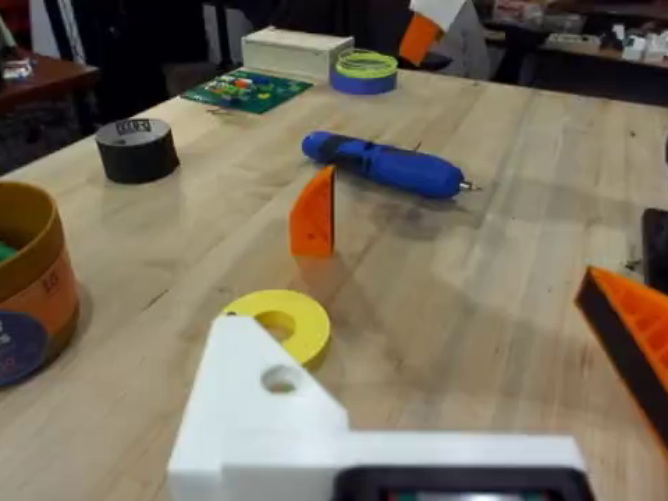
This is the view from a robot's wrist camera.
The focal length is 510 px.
less depth (the spot at pixel (420, 334) vs the spot at pixel (14, 67)): spot at pixel (420, 334)
Euclidean the spot at pixel (139, 171)–the spot at pixel (451, 132) (cm): 42.4
camera range to the spot at pixel (347, 209) (cm): 55.4
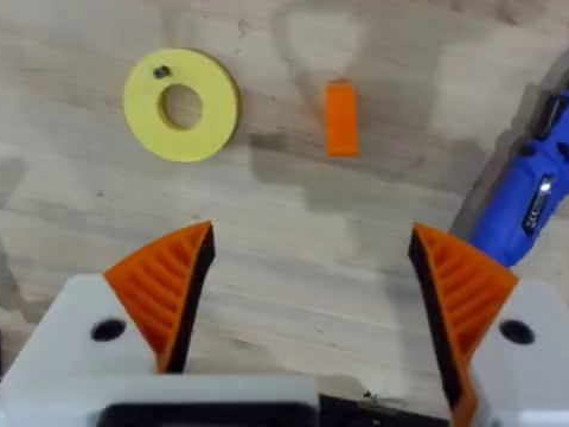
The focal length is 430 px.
Euclidean the spot at pixel (266, 115)–the spot at pixel (454, 114) (cm): 15.2
camera range to the spot at pixel (266, 115) (cm): 35.4
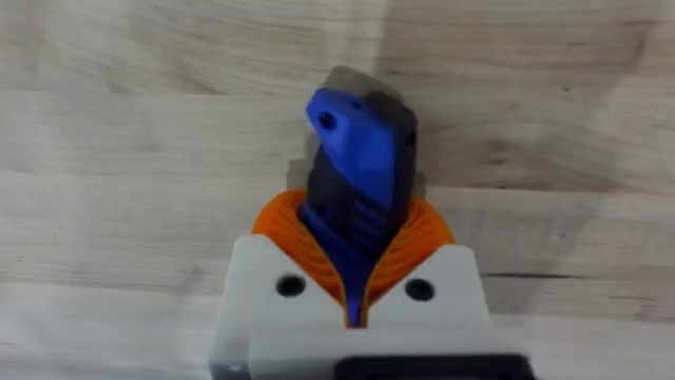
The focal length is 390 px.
Euclidean the spot at pixel (543, 330)–the spot at pixel (558, 187) (cm): 11.0
camera range to the spot at pixel (534, 102) (cm): 17.4
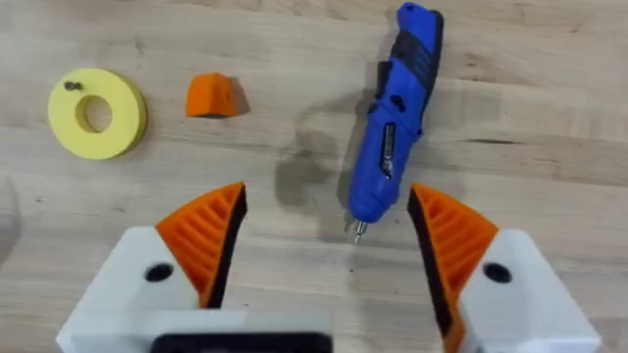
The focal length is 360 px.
Euclidean the spot at pixel (253, 296)–the spot at pixel (584, 128) (cm): 38.4
camera range to the spot at pixel (160, 47) (cm): 35.5
